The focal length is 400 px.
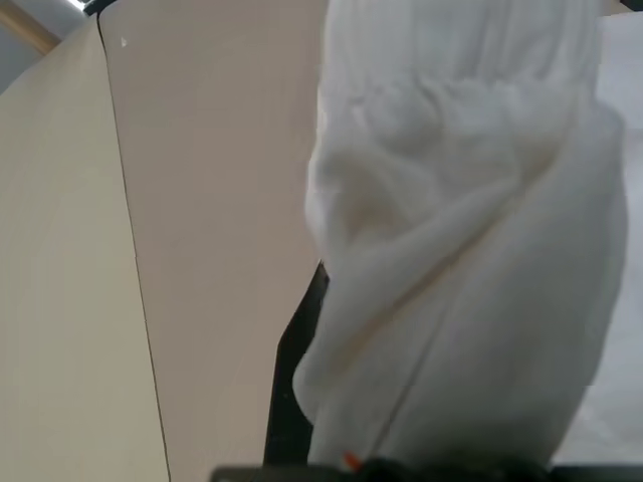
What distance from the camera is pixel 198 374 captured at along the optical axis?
282mm

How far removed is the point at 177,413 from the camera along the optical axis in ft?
0.918

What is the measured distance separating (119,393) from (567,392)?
1.085ft

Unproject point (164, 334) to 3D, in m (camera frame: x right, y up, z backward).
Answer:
(-0.122, -0.075, -0.309)

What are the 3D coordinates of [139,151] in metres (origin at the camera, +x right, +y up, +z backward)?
(-0.185, 0.090, -0.403)

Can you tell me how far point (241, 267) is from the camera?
0.975 ft

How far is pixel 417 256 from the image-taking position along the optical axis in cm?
10.6

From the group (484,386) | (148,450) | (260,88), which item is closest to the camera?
(484,386)

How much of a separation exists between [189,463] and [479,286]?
0.850 feet

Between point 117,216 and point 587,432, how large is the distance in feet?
1.300

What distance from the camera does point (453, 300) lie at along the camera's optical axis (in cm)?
8.1

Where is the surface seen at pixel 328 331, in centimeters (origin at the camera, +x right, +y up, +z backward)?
(0.2, -1.8, -7.8)

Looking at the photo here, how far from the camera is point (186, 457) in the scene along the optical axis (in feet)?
0.869

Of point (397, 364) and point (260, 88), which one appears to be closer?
point (397, 364)

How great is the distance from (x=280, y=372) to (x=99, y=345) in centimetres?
32.3

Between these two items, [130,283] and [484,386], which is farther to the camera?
[130,283]

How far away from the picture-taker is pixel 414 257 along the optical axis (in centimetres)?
10.6

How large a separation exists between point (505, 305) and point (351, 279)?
35 millimetres

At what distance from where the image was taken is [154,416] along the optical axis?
288 mm

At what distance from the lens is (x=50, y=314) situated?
0.379m

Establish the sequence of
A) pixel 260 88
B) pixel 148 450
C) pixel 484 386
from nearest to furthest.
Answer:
pixel 484 386, pixel 148 450, pixel 260 88

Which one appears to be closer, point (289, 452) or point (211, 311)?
point (289, 452)

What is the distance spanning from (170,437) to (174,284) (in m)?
0.114
